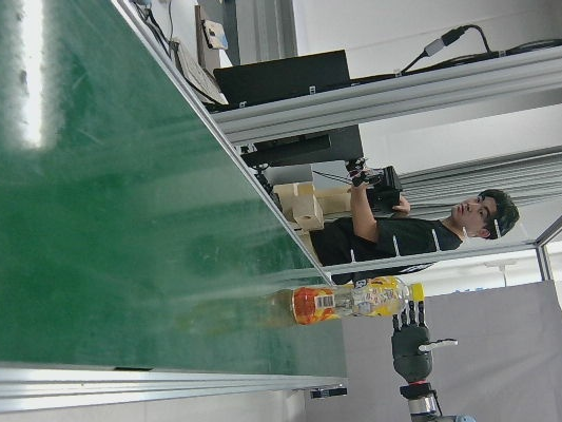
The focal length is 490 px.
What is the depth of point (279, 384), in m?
0.668
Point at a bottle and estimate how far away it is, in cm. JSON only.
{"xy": [331, 303], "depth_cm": 88.6}
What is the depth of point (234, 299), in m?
0.512
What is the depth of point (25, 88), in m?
0.232
